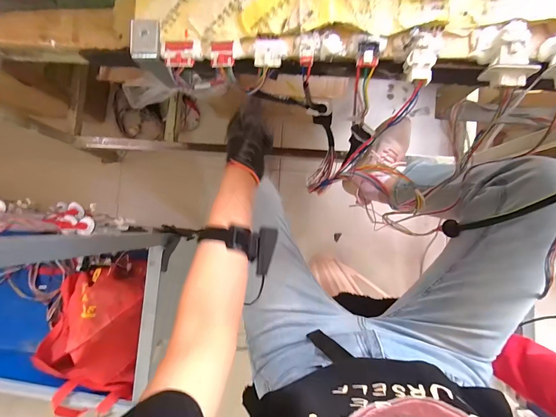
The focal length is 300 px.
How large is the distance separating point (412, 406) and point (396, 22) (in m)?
0.359

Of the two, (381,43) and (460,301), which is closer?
(381,43)

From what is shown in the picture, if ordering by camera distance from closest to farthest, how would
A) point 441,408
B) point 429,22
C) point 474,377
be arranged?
point 441,408, point 429,22, point 474,377

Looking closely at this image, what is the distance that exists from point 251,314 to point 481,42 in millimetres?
509

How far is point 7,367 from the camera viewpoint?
1.174 meters

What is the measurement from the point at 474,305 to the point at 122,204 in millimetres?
1125

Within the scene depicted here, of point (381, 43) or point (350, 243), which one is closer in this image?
point (381, 43)

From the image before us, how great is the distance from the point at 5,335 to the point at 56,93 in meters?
0.928

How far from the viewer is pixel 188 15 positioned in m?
0.321

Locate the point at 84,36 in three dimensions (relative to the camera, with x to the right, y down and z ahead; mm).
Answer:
(-227, -202, 349)

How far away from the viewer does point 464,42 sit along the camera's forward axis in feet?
0.985

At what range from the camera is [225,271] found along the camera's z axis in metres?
0.365

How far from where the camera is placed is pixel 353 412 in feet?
0.755

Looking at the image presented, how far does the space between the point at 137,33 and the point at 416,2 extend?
294 millimetres

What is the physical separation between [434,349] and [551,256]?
0.206m

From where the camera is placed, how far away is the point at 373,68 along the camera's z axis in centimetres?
30.4

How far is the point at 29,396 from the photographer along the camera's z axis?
1128 mm

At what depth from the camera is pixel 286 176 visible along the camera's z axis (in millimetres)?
1146

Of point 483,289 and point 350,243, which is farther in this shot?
point 350,243

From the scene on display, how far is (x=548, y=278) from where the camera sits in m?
0.399

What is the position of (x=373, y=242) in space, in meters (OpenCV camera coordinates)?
(0.341, 0.122, 1.064)

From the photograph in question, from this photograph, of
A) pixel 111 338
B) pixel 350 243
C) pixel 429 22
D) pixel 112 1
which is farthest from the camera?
pixel 350 243

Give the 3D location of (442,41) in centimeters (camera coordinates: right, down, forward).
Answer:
(16.6, -16.9, 30.0)
